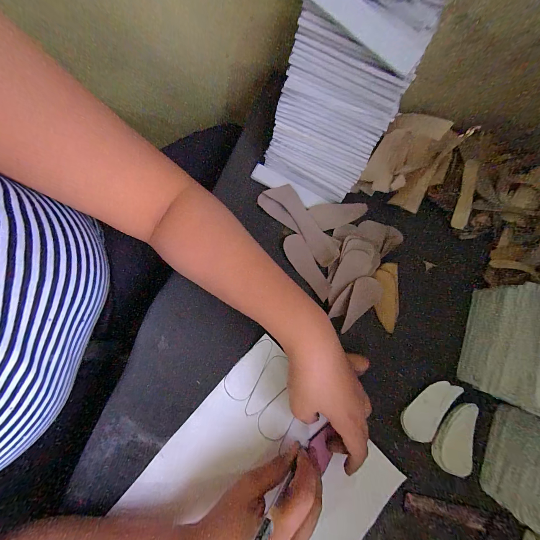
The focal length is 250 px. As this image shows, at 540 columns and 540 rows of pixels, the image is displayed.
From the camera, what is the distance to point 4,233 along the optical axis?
0.555 feet

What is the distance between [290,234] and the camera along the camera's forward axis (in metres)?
0.308

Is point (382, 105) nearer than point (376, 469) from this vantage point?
Yes

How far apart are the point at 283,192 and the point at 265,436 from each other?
0.277 metres

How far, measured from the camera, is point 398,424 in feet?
0.898

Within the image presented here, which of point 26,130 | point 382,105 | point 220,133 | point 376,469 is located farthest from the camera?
point 376,469

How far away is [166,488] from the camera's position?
9.85 inches

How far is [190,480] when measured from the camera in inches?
9.94

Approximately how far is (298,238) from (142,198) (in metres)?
0.171

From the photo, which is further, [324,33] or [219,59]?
[219,59]

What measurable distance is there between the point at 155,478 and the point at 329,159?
1.254ft

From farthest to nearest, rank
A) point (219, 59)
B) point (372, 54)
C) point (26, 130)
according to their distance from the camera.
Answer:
1. point (219, 59)
2. point (372, 54)
3. point (26, 130)

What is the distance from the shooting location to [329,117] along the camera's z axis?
0.252 metres

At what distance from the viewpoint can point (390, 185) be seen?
301 millimetres

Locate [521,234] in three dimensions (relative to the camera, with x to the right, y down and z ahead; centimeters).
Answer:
(29.6, -4.2, 29.7)

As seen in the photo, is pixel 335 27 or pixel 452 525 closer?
pixel 335 27

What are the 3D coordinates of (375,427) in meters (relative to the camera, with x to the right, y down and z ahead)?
(0.115, 0.172, 0.275)

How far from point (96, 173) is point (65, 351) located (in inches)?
6.23

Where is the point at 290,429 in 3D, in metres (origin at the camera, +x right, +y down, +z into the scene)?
(0.022, 0.170, 0.268)

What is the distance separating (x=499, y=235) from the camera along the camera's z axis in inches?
11.94

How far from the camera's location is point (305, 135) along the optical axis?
27.1 centimetres

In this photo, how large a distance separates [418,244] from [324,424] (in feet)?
0.768

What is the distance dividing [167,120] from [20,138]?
0.192m
